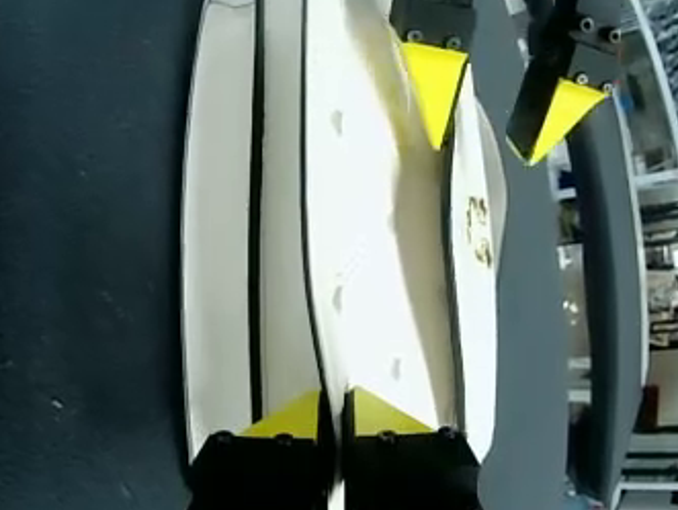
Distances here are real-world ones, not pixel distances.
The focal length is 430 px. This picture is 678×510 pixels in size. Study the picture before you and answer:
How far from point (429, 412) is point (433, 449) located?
2.72 inches

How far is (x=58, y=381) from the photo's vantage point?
0.335ft

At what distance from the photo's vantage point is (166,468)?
12.3 cm

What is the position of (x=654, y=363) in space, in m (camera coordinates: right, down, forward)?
(2.866, 1.040, 3.099)

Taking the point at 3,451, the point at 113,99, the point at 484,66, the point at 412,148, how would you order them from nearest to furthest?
the point at 3,451
the point at 113,99
the point at 412,148
the point at 484,66

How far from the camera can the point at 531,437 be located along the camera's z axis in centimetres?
36.4

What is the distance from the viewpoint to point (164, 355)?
0.422 ft

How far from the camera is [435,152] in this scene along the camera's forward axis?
0.157 metres

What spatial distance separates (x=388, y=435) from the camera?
0.085 m

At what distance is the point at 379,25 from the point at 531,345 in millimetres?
327

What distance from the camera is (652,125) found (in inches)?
85.72

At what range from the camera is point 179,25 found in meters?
0.139

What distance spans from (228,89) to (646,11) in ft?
9.517

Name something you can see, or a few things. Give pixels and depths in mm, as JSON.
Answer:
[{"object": "bag", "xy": [361, 171], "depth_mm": 128}]

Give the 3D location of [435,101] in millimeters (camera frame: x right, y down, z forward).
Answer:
(33, -52, 137)

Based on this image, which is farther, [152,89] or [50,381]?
[152,89]

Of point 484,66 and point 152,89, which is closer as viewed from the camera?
point 152,89

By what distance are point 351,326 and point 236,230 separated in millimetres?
50
